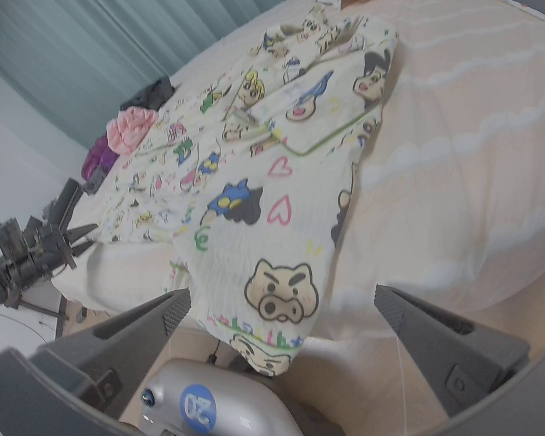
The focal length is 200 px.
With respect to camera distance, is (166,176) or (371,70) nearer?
(371,70)

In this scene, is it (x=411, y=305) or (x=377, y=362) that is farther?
(x=377, y=362)

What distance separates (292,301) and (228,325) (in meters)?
0.049

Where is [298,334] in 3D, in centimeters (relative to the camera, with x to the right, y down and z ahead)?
(1.5, 7.2, 11.4)

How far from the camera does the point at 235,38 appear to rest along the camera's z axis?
2.057 ft

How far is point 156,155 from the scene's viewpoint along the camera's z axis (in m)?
0.332

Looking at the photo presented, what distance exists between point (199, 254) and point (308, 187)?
97 millimetres

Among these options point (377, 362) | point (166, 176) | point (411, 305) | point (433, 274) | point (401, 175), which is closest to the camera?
point (411, 305)

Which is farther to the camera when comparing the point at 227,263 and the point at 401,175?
the point at 227,263

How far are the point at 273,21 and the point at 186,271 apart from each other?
80.8 centimetres

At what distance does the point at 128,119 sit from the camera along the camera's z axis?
0.485 metres

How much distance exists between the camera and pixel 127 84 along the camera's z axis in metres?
1.316

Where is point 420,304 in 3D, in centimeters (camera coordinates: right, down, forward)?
(5.8, 3.6, 6.4)

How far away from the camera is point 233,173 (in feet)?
0.587

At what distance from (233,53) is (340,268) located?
679mm

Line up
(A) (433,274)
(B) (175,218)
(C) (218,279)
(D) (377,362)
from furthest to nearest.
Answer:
(D) (377,362) > (B) (175,218) > (C) (218,279) > (A) (433,274)

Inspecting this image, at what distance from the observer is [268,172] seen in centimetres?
15.7

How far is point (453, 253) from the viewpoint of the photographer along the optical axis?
0.083 metres

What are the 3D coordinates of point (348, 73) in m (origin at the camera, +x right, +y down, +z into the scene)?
(0.061, -0.114, 0.125)

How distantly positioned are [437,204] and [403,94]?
0.108 metres

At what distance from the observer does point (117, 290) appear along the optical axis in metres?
0.235

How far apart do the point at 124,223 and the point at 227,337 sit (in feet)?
0.939

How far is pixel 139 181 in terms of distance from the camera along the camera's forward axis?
340mm
